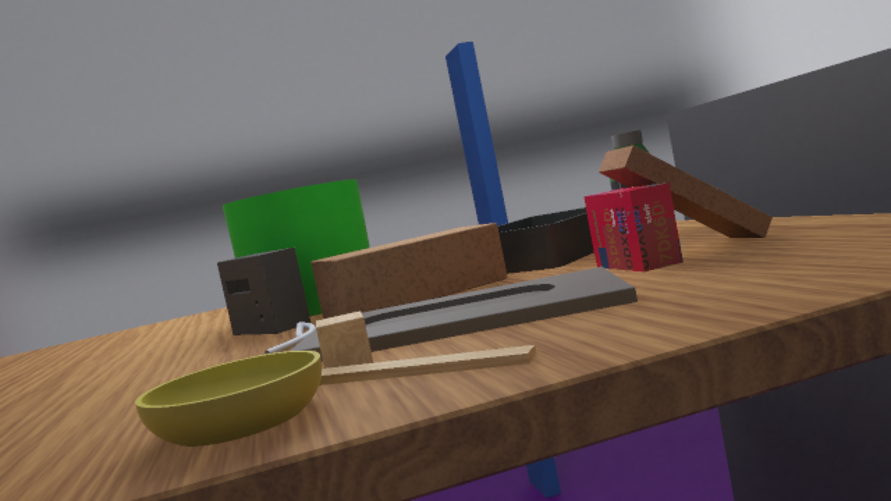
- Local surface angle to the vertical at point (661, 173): 0 degrees
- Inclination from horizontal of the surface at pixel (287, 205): 89 degrees
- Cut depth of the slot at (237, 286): 10 mm
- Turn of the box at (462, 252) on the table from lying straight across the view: 30 degrees
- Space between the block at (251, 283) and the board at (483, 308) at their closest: 65 mm
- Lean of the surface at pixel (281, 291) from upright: 0 degrees
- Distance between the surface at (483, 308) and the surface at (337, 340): 105 mm
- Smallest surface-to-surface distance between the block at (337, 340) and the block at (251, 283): 185 mm
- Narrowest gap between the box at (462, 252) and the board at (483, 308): 20 mm
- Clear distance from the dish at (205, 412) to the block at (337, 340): 30 mm
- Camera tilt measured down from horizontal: 4 degrees
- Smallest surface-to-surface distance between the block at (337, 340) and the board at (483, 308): 7 mm
